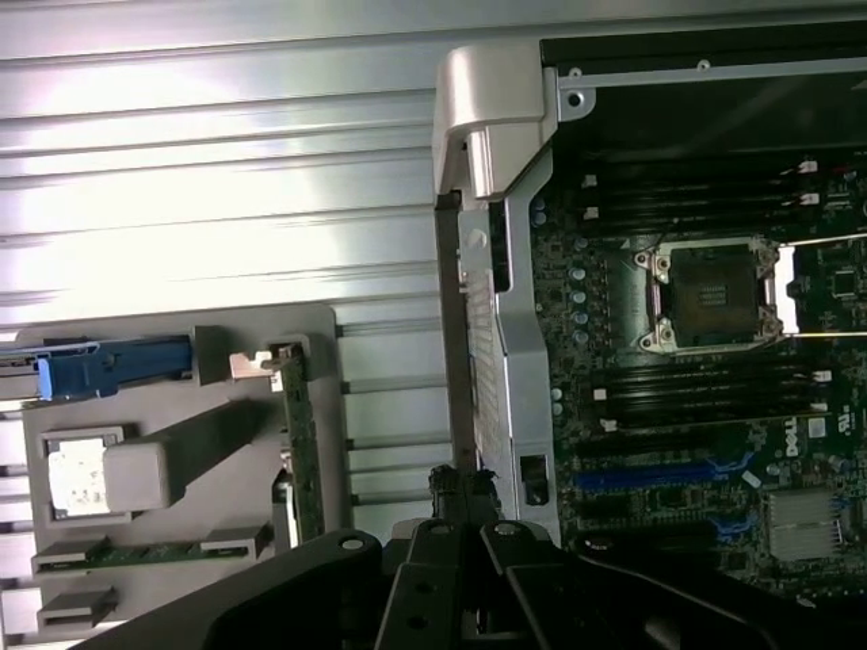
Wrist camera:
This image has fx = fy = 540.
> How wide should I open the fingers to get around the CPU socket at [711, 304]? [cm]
8.3 cm
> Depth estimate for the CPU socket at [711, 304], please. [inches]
13.9 in
